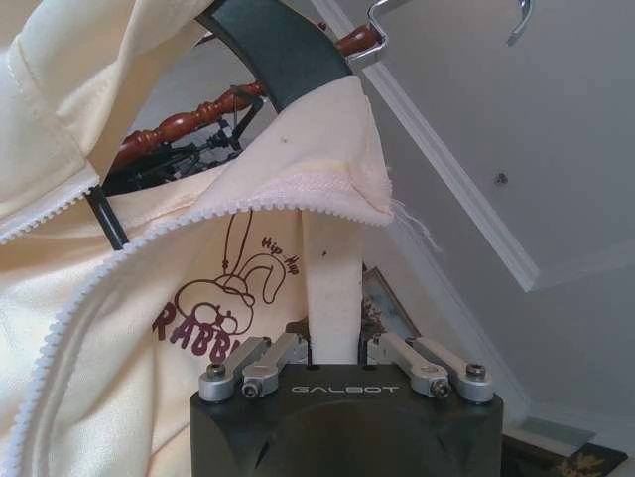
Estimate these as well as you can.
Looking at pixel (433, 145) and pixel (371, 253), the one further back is pixel (371, 253).
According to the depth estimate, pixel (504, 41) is 202 cm from the camera.
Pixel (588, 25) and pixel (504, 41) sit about 43 cm from each other.
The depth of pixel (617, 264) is 194 cm.
